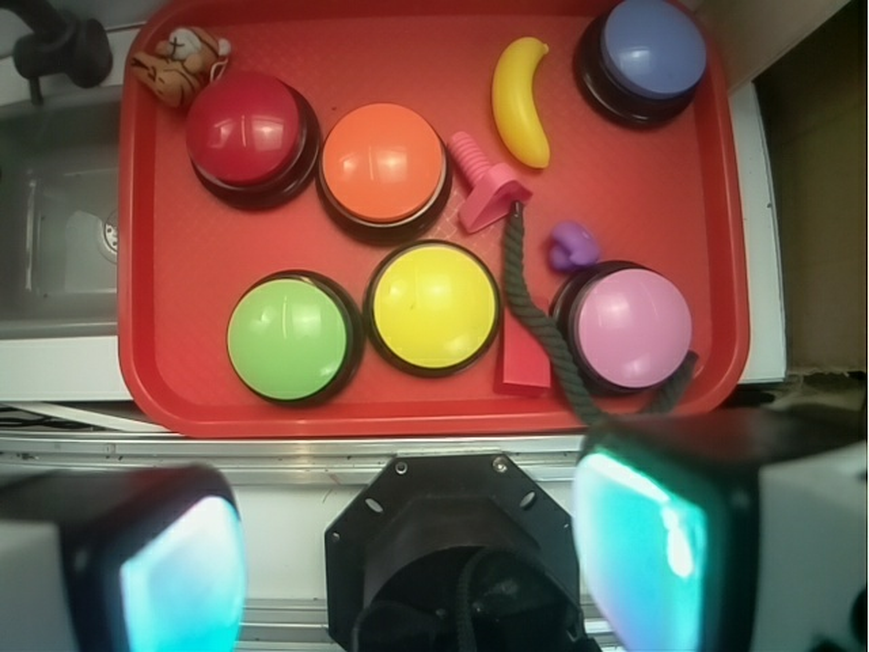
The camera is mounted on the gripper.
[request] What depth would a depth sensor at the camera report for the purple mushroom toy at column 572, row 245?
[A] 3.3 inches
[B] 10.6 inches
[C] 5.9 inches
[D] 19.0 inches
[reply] [B] 10.6 inches
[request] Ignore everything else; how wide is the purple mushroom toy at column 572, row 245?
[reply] 1.1 inches
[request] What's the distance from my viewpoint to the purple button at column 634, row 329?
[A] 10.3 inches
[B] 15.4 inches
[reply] [A] 10.3 inches
